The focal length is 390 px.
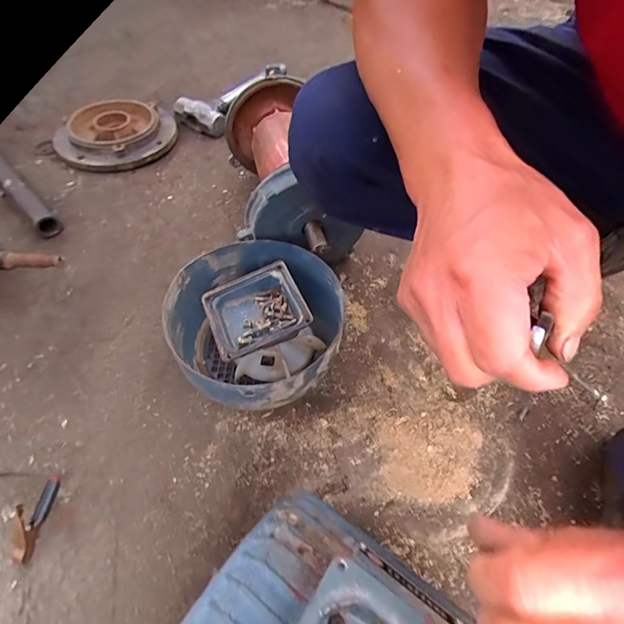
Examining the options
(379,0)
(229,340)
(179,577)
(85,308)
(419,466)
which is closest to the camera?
(379,0)

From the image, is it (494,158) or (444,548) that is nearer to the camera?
(494,158)

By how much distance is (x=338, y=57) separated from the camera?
104.1 cm

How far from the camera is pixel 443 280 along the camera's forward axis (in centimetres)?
18.3

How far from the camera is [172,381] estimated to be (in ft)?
1.718

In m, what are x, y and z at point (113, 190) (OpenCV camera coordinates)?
(-0.383, -0.234, 0.753)

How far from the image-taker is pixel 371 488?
451 millimetres

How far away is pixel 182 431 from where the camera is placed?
48.0 centimetres

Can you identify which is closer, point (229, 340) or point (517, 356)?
point (517, 356)

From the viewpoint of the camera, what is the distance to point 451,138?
21.5 centimetres

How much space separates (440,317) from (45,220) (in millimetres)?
711

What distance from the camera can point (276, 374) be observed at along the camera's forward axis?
20.45 inches

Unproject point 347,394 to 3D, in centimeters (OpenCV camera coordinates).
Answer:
(4.7, 10.9, 51.6)

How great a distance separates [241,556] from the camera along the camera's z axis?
245 millimetres

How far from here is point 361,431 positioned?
48.9cm

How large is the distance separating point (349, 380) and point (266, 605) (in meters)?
0.324

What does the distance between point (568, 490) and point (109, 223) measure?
2.600ft

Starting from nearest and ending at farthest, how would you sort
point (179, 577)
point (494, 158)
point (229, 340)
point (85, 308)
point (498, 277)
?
point (498, 277) → point (494, 158) → point (179, 577) → point (229, 340) → point (85, 308)

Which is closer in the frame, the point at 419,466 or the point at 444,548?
the point at 444,548

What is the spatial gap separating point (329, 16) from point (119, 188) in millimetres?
781

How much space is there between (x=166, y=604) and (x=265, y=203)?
45.8 cm

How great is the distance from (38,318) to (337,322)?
0.442 m

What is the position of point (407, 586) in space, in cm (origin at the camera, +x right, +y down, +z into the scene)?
(6.4, 18.3, 26.1)
